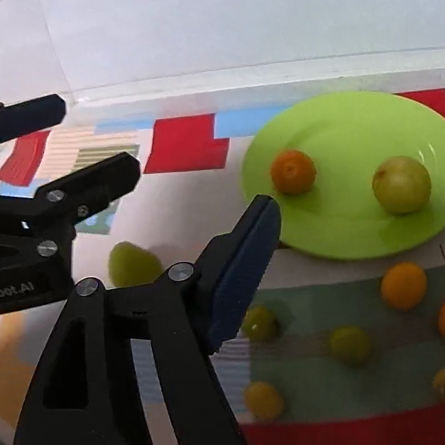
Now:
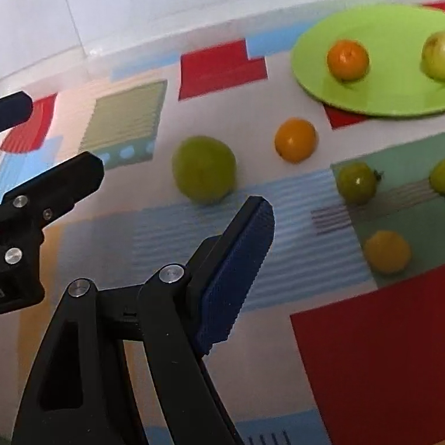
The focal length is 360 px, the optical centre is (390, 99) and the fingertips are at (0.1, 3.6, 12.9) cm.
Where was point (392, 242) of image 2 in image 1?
[267, 396]
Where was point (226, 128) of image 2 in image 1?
[176, 216]
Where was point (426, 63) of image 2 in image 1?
[375, 191]
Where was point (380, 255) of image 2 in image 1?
[254, 403]
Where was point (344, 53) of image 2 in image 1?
[287, 166]
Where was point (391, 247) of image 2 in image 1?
[265, 401]
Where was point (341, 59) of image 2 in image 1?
[284, 172]
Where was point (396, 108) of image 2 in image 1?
[326, 245]
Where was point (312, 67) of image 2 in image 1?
[262, 169]
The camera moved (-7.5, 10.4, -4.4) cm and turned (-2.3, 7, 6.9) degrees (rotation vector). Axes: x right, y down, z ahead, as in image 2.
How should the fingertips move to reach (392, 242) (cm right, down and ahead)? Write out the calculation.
In image 1: (267, 396)
Lens distortion: too large to triangulate
Estimated depth ≈ 19.7 cm
Right of the camera ≈ 0.1 cm
Down from the camera ≈ 8.3 cm
From the fingertips = (right, down, depth) - fingertips = (0.1, 8.3, 19.7) - (0.1, 3.6, 12.9) = (0.0, 4.7, 6.8) cm
Between the fingers? no
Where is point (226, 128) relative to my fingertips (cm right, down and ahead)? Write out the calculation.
In image 1: (176, 216)
Lens distortion: too large to triangulate
Estimated depth ≈ 30.7 cm
Right of the camera ≈ -15.1 cm
Down from the camera ≈ 2.7 cm
From the fingertips = (right, down, depth) - fingertips = (-15.1, 2.7, 30.7) - (0.1, 3.6, 12.9) = (-15.2, -0.9, 17.8) cm
Between the fingers? no
